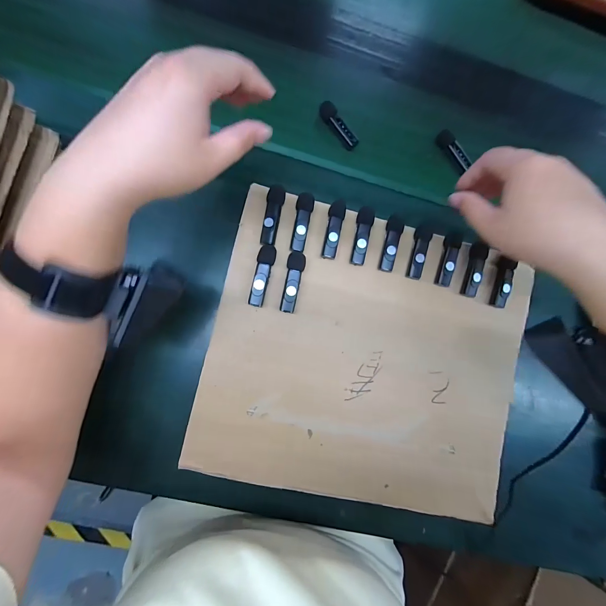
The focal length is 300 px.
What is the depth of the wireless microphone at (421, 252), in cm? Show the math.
Opposite edges: (425, 225), (412, 279)
Real size across the view ≈ 6.2 cm
Size in the image = sqrt((425 - 412)^2 + (279 - 225)^2) = 56 px
Depth = focal length * real size / size in the image = 300 * 6.2 / 56 = 33.2 cm
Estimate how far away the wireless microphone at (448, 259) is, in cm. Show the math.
Opposite edges: (455, 231), (441, 286)
Real size across the view ≈ 6.4 cm
Size in the image = sqrt((455 - 441)^2 + (286 - 231)^2) = 57 px
Depth = focal length * real size / size in the image = 300 * 6.4 / 57 = 33.7 cm
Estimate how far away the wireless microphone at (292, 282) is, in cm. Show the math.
Opposite edges: (297, 251), (287, 312)
Real size across the view ≈ 6.6 cm
Size in the image = sqrt((297 - 287)^2 + (312 - 251)^2) = 62 px
Depth = focal length * real size / size in the image = 300 * 6.6 / 62 = 31.9 cm
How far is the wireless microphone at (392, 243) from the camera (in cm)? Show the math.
Opposite edges: (396, 216), (386, 271)
Real size across the view ≈ 6.3 cm
Size in the image = sqrt((396 - 386)^2 + (271 - 216)^2) = 56 px
Depth = focal length * real size / size in the image = 300 * 6.3 / 56 = 33.8 cm
